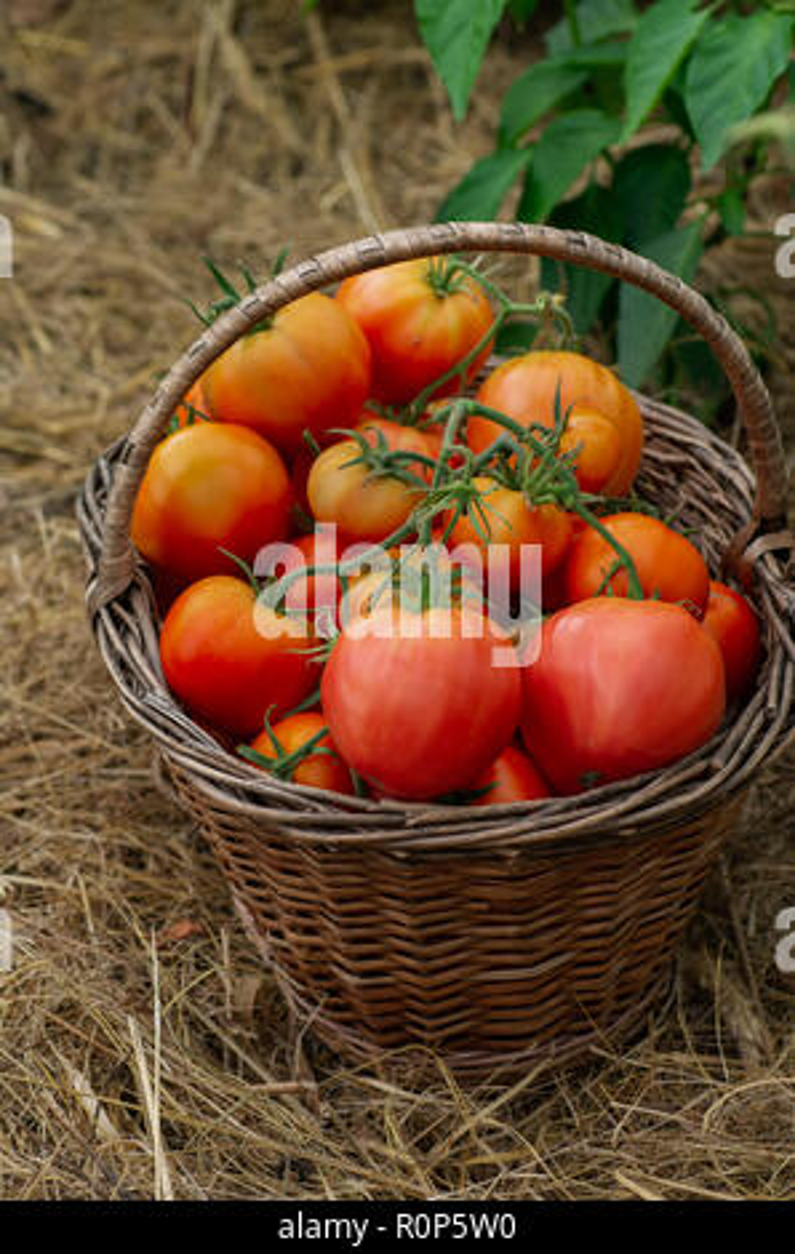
distance the surface at <646, 644> and the red tomato seen at <420, 700>
Answer in a sentence.
The red tomato seen at <420, 700> lies at a distance from the surface at <646, 644> of about 9.8 cm.
Looking at this photo, what's the depth of the orange tomato seen at <233, 655>? Answer in a sentence.
The orange tomato seen at <233, 655> lies at roughly 94.0 cm from the camera.
What's the length of the vector from the orange tomato seen at <233, 655> to the green leaf seen at <649, 308>? Answer in a sentence.
A straight line from the orange tomato seen at <233, 655> to the green leaf seen at <649, 308> would be 37.1 cm long.
From the camera's point of view, is the green leaf seen at <649, 308> more than 200 cm away?
no
What depth does the camera see the red tomato seen at <420, 700> at? Answer in a sentence.
Looking through the camera, the red tomato seen at <420, 700> is about 85.5 cm away.
